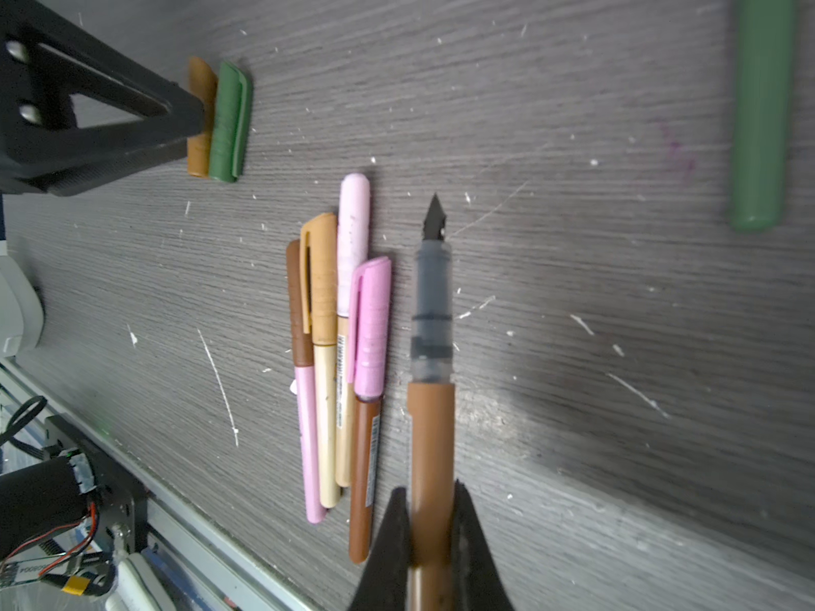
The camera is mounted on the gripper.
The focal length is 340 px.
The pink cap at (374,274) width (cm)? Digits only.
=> 1.7
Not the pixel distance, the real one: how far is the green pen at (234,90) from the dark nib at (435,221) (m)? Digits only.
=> 0.167
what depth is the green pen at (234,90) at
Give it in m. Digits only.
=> 0.183
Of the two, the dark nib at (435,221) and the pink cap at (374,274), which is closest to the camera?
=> dark nib
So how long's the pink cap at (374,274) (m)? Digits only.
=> 0.057
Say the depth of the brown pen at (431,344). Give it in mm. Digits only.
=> 79
